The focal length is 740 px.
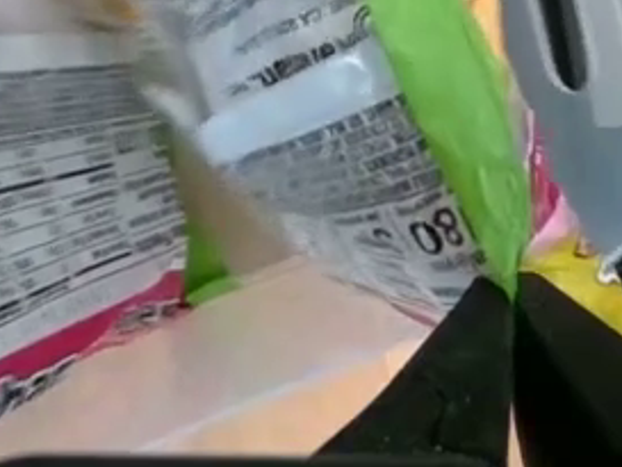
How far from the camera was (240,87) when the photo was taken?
0.099 meters

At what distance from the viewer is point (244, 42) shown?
95mm

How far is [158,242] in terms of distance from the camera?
190 mm

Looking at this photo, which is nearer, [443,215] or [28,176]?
[443,215]

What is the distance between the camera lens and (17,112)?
159 millimetres

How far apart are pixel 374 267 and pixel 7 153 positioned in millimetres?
85

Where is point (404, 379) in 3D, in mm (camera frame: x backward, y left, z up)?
(-72, -9, -14)

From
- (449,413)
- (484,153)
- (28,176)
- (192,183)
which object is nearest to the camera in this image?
(449,413)

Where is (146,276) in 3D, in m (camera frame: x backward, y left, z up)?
(-0.185, 0.038, -0.010)

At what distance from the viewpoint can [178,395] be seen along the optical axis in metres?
0.223

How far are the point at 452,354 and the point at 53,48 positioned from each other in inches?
5.02

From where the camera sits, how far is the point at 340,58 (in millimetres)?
88

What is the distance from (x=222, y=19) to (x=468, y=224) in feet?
0.136

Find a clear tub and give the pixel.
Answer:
[575, 14]

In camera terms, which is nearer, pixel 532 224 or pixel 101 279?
pixel 532 224

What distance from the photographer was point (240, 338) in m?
0.225

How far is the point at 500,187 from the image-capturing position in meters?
0.090

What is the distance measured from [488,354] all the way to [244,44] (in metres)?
0.049
